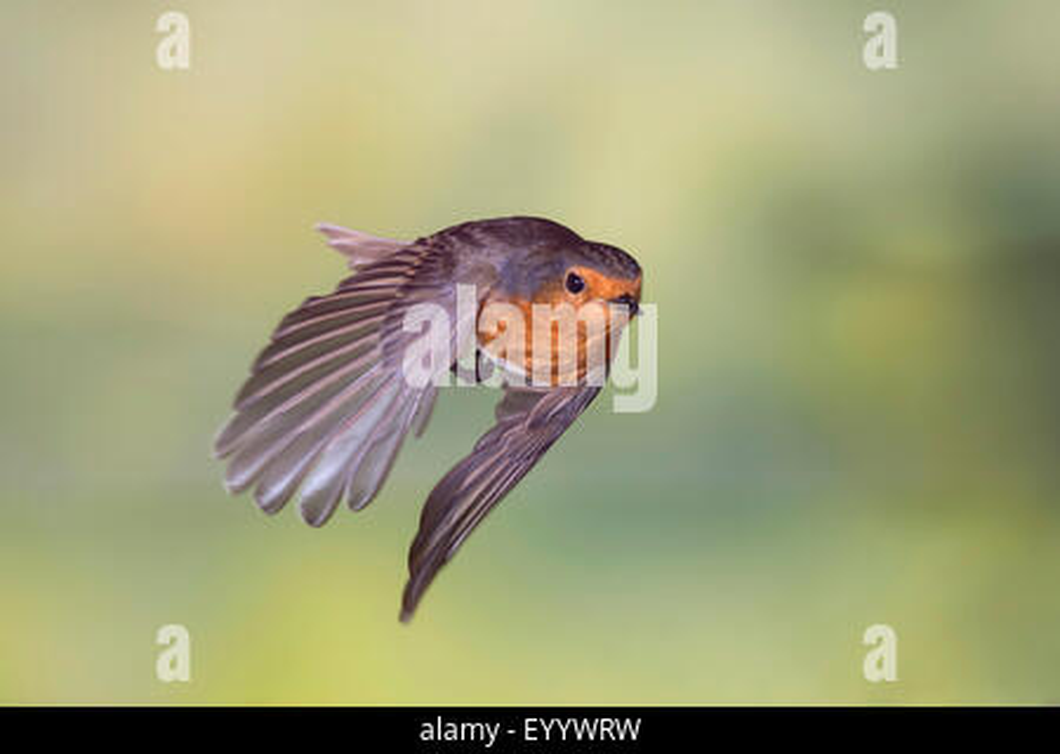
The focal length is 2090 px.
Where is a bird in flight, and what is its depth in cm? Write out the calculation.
Position in the image: (375, 397)
Edge pixels: (229, 486), (630, 255)
Size in the image = sqrt((630 - 229)**2 + (486 - 255)**2) = 463 px
Real size ~ 10.5 cm
Distance from the camera = focal length * real size / size in the image = 2090 * 10.5 / 463 = 47.4 cm
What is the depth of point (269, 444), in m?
0.427
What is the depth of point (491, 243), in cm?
49.8
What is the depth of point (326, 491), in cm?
42.3
